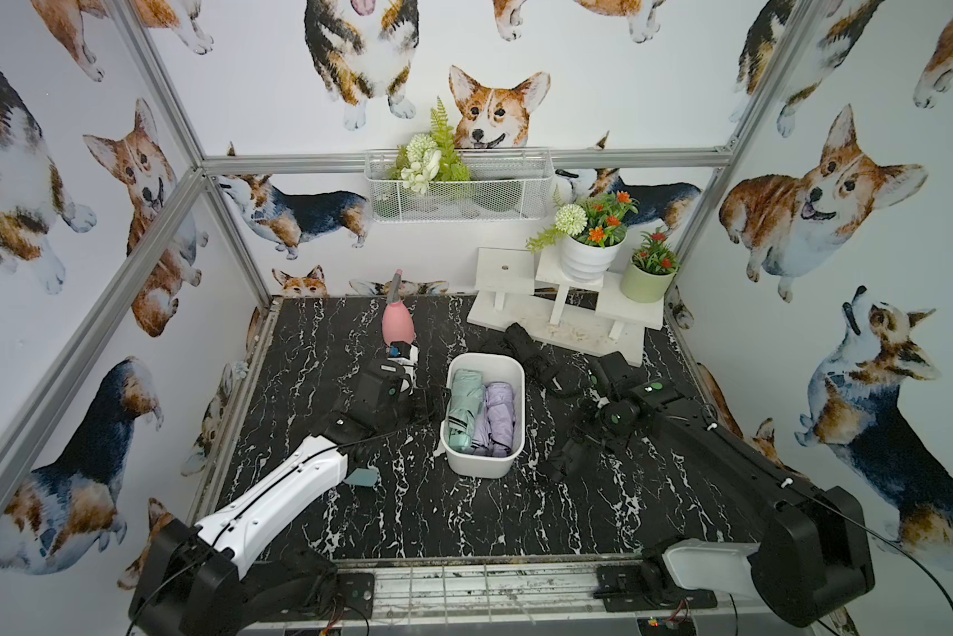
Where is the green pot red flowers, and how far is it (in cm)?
(647, 274), 93.1 cm
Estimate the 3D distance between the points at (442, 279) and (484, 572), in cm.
77.2
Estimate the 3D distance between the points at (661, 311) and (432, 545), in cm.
72.7
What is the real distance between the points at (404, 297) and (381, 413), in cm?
64.4
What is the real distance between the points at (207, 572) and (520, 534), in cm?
59.0
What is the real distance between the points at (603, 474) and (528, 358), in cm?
31.0
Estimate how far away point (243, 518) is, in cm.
44.9
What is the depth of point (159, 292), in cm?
80.9
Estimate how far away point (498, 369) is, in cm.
92.9
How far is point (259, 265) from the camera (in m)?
1.185
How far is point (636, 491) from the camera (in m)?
0.877
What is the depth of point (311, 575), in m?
0.627
